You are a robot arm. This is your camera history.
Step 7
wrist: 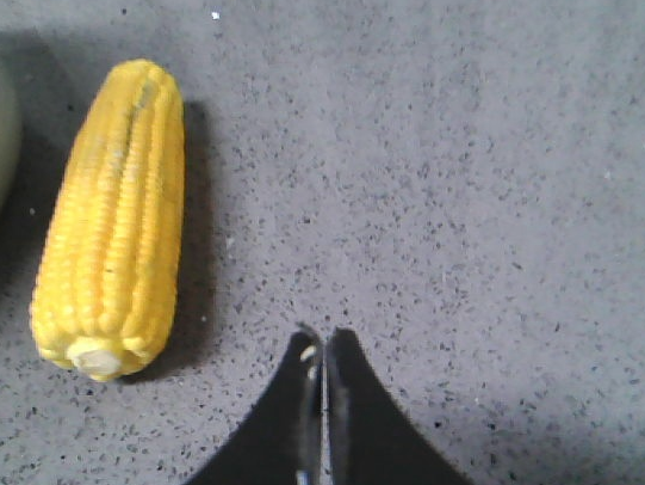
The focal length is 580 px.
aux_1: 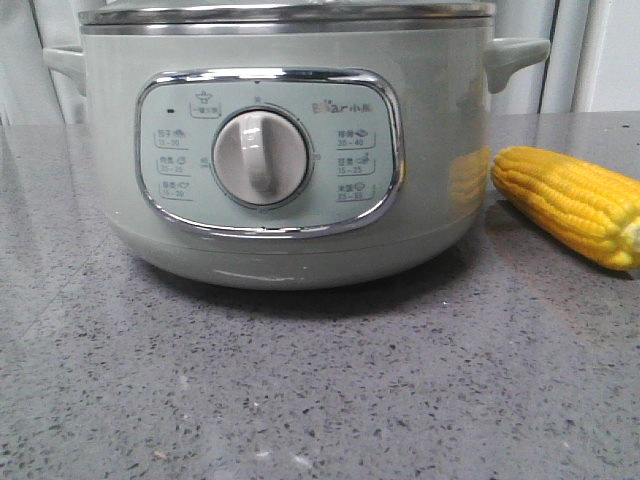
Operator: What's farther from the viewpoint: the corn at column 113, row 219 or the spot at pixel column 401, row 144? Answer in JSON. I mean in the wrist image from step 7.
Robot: {"estimate": "spot at pixel column 401, row 144"}
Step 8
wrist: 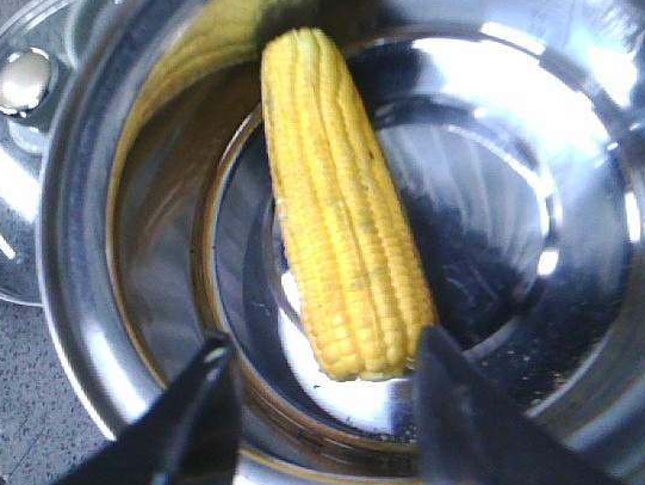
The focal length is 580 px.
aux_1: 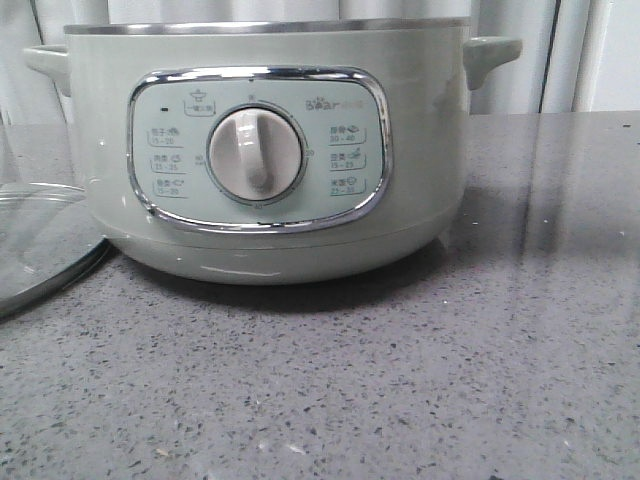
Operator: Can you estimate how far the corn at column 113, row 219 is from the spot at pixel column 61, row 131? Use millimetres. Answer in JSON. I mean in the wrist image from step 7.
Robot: {"estimate_mm": 136}
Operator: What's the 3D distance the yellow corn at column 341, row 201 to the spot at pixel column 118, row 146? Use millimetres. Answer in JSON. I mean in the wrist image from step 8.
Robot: {"estimate_mm": 90}
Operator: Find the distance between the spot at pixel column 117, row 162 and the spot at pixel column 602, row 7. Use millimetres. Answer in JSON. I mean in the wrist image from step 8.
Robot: {"estimate_mm": 186}
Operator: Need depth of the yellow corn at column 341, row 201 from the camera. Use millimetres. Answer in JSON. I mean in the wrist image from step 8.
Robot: {"estimate_mm": 217}
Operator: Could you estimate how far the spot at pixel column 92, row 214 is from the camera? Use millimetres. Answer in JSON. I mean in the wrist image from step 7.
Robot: {"estimate_mm": 213}
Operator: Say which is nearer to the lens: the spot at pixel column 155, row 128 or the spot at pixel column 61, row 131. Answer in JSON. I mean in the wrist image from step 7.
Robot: {"estimate": "spot at pixel column 155, row 128"}
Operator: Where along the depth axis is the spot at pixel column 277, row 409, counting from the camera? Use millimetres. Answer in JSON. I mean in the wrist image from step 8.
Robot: {"estimate_mm": 252}
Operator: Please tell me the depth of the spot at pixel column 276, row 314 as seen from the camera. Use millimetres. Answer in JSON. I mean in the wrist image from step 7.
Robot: {"estimate_mm": 234}
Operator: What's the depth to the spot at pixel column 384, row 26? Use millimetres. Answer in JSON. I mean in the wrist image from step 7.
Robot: {"estimate_mm": 337}
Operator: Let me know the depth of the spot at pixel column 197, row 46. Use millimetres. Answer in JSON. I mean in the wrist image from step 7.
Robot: {"estimate_mm": 349}
